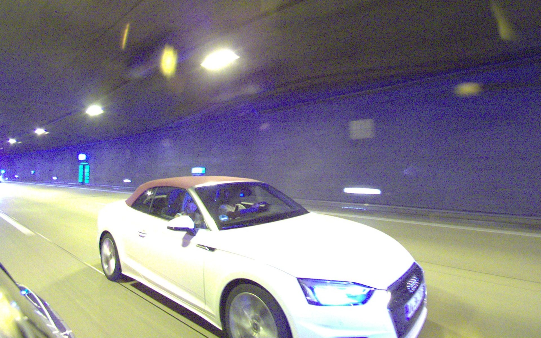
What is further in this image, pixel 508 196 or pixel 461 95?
pixel 461 95

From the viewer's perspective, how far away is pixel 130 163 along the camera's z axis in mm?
23134

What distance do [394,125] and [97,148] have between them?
27650 mm

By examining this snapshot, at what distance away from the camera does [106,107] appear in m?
15.6

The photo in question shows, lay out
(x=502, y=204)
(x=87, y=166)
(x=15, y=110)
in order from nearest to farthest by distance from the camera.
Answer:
(x=502, y=204) < (x=15, y=110) < (x=87, y=166)

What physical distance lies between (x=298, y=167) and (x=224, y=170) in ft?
16.2

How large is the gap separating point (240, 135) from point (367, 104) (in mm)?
6779

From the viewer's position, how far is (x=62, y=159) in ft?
113

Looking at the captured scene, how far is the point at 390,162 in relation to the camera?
9.75 m

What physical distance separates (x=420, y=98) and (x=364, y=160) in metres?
2.70

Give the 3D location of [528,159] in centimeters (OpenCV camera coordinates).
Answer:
(697, -23, 747)

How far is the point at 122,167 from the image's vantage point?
78.6ft

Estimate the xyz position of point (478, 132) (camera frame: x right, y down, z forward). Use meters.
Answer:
(6.17, -1.00, 8.19)

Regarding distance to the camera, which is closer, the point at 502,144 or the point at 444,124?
the point at 502,144

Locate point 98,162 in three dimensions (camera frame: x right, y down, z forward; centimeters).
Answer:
(-1649, -58, 2757)

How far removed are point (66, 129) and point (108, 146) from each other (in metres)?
3.80

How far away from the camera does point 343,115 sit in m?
11.0

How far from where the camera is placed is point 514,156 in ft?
24.9

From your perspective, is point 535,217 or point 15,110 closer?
point 535,217

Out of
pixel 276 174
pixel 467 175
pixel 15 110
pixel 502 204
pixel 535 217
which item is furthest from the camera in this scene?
pixel 15 110

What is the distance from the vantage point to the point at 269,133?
1348 cm

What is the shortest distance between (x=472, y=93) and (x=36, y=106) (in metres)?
19.8

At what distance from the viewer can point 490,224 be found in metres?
7.06
